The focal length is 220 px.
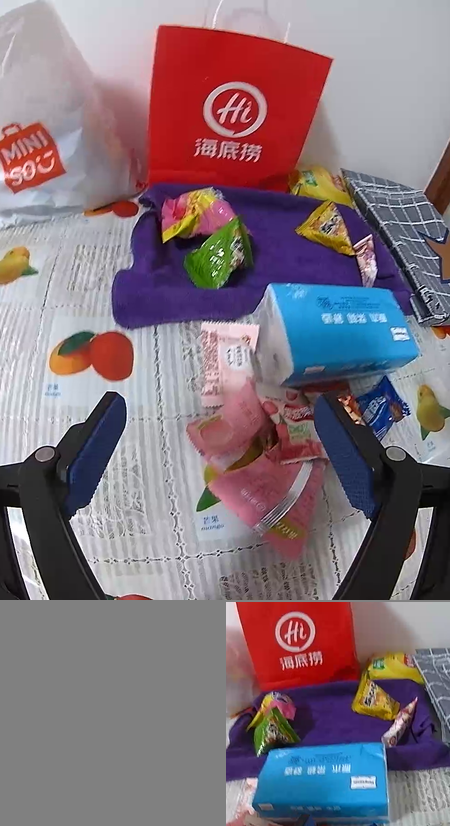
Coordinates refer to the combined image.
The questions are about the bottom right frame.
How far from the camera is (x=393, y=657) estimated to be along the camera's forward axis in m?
0.50

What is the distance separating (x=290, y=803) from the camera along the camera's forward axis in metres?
0.22

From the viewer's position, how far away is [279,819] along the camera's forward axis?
0.785ft

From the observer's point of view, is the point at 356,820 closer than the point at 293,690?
Yes

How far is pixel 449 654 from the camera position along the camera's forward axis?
45.7 centimetres

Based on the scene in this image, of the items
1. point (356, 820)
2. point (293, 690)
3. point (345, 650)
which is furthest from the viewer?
point (293, 690)

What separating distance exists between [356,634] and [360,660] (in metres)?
0.07

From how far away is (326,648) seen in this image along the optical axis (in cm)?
44.5

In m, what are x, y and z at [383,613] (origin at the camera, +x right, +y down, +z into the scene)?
(0.097, -0.248, 0.501)

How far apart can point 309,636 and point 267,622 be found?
0.313 ft

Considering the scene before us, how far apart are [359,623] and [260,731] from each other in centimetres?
34.7

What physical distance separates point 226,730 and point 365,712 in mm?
317

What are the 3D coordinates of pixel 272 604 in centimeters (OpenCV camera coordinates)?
(-13.7, -21.9, 39.9)

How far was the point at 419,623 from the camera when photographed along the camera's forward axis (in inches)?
19.66

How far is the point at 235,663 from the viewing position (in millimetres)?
489

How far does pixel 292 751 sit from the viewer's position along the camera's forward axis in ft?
0.91
